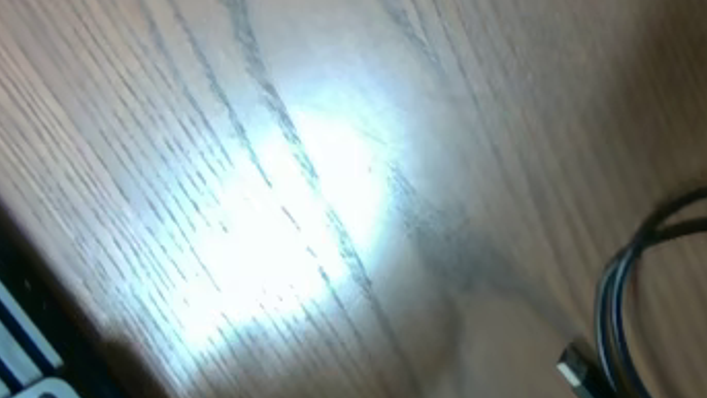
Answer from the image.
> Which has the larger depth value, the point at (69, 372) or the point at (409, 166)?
the point at (69, 372)
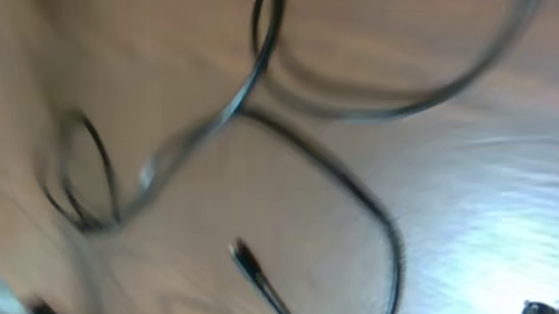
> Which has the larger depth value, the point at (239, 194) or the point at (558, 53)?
the point at (239, 194)
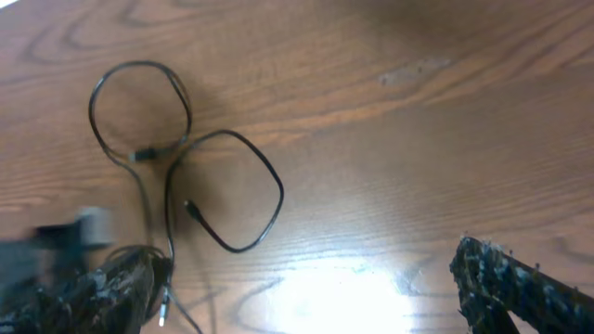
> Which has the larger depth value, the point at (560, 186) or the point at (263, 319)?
the point at (263, 319)
